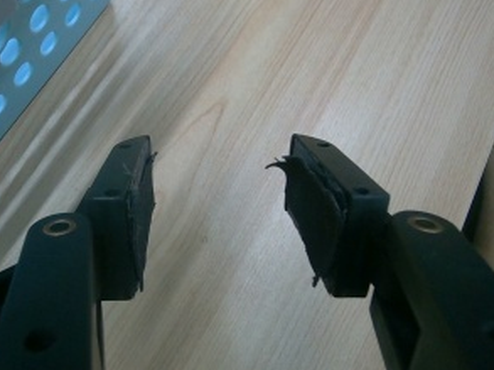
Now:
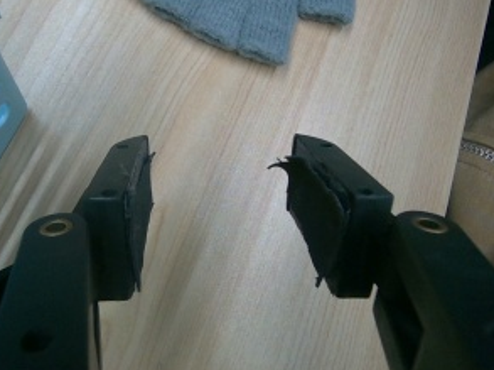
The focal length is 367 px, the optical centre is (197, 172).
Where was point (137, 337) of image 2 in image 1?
[188, 211]
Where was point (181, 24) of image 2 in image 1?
out of view
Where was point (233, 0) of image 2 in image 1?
out of view
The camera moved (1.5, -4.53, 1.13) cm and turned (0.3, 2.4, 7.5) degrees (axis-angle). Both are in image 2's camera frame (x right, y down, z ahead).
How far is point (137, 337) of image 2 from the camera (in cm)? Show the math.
In image 1: (188, 211)
Lens distortion: small
Corrected for the turn = (188, 211) rotated by (-0.3, -2.4, -7.5) degrees = (178, 215)
Disparity in y = 215 - 337 = -122 px
Pixels from centre = 215 - 172 = 43 px
Depth = (focal length * move down - pixels from centre * move ahead) / disparity = (367 * (-4.53) - 43 * 1.13) / (-122) = (-1662.51 - 48.59) / (-122) = -1711.1 / (-122) = 14.0 cm
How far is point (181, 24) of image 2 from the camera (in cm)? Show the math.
In image 1: out of view, so can't triangulate
Depth by eye ≈ 17.3 cm
